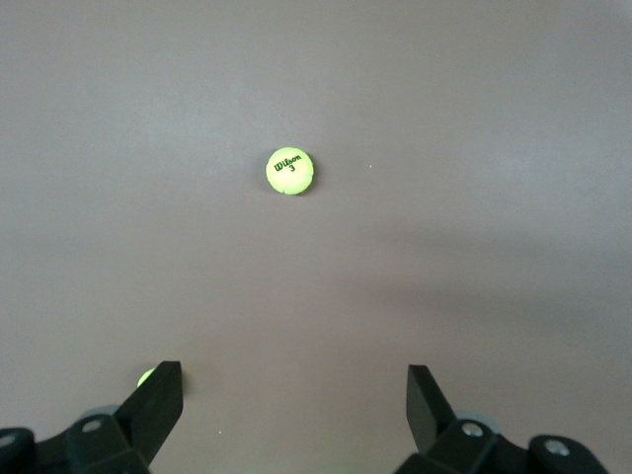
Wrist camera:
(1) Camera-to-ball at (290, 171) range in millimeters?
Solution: 539 millimetres
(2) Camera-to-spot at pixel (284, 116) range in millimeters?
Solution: 586 millimetres
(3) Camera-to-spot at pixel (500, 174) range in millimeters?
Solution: 588 millimetres
